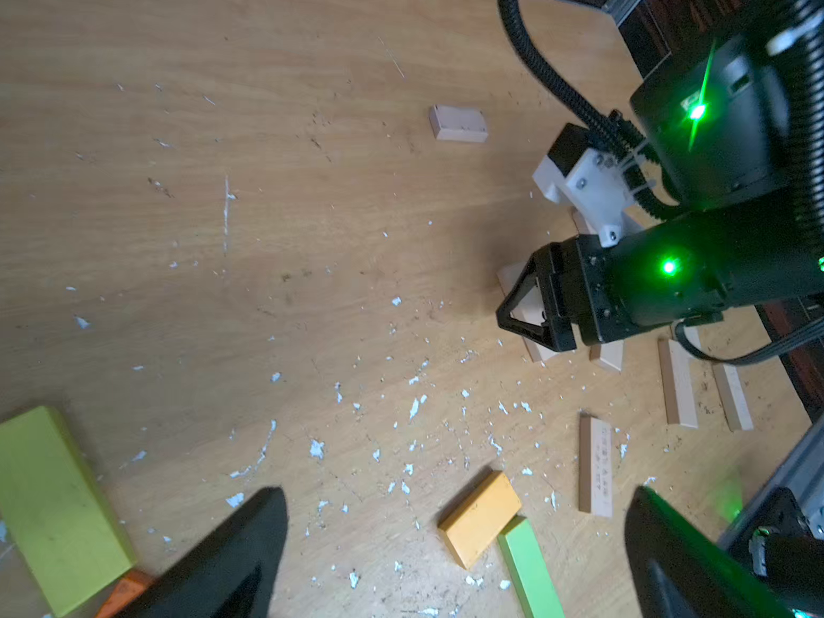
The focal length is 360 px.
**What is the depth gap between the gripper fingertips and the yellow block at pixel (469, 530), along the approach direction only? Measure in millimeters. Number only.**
95

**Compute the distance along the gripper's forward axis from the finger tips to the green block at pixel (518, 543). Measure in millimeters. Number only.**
100

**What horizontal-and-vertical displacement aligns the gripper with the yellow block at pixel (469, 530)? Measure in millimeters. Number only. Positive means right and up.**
+15, -159

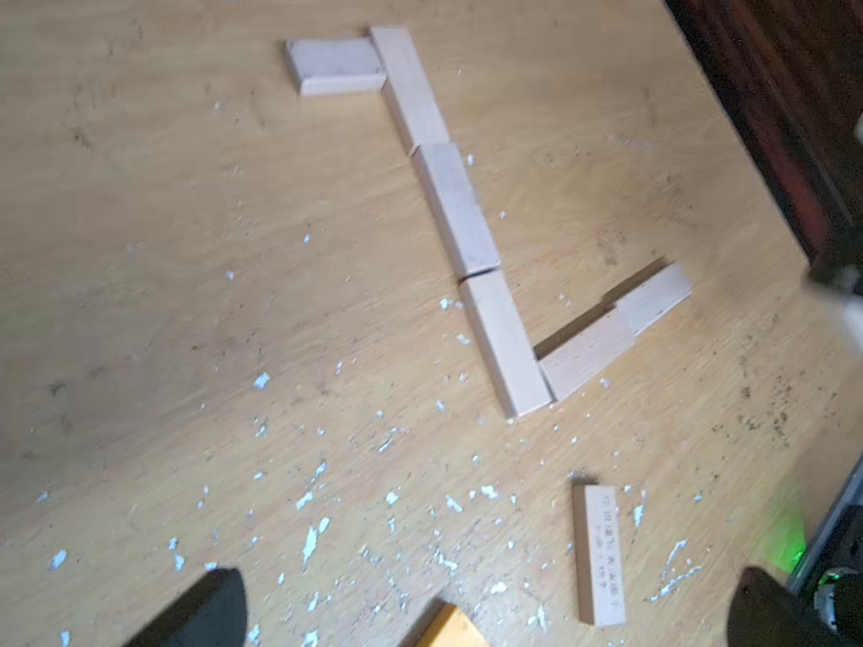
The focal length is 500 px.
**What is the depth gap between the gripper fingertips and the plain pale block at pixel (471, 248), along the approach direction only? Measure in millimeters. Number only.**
257

